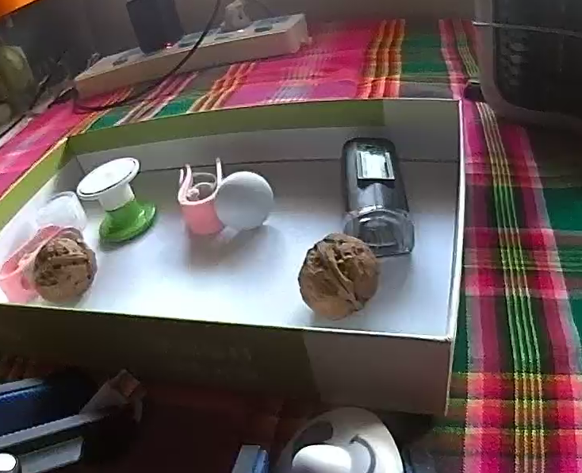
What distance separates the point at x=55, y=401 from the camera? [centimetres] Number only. 14.5
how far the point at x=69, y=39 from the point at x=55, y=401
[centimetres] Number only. 62.2
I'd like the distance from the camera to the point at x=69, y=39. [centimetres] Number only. 60.8
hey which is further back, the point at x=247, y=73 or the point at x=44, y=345 point at x=247, y=73
